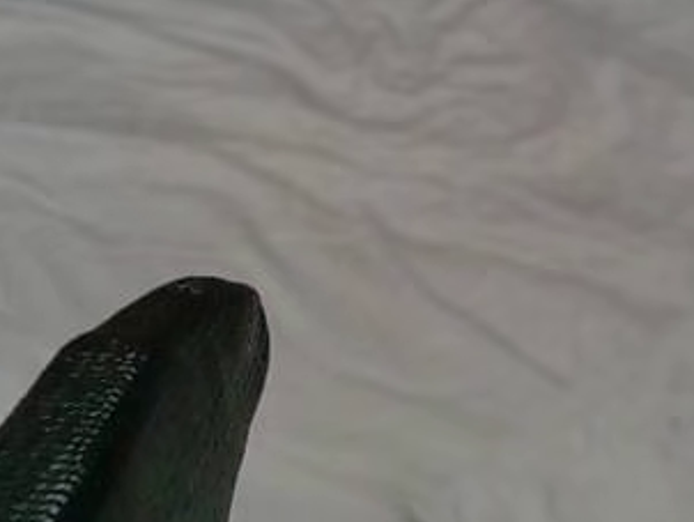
The distance from the camera to point (111, 35) is 84.1 cm.
The camera's distance to point (318, 306) comes out to 53.4 cm.
The camera is separated from point (164, 323) by 8.7 cm.
The vector from point (111, 35) to point (465, 247) has a length of 43.8 cm.
Looking through the camera, point (594, 433) is about 42.1 cm away.
The photo places point (465, 247) at a depth of 55.3 cm.
From the lens, point (504, 175) is about 60.4 cm away.
